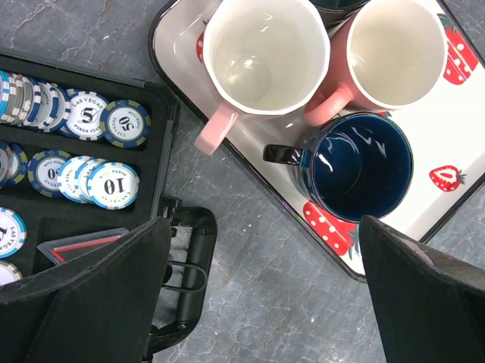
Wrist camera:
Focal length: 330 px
Question: Left/right offset of the strawberry tray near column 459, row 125 with respect to the end effector? No need to be exact.
Answer: Best guess: 9 inches to the right.

Question: Give the lateral move that would center the gripper on the navy blue cup near column 350, row 155. No need to be exact.
Answer: Looks like 3 inches to the right.

Question: Along the direction of approach, how far does the strawberry tray lie ahead of the tips? No need to be exact.
Answer: 8 inches.

Question: Forward gap along the approach axis between gripper tips and the navy blue cup near column 350, row 155? No need to be exact.
Answer: 6 inches along the approach axis.

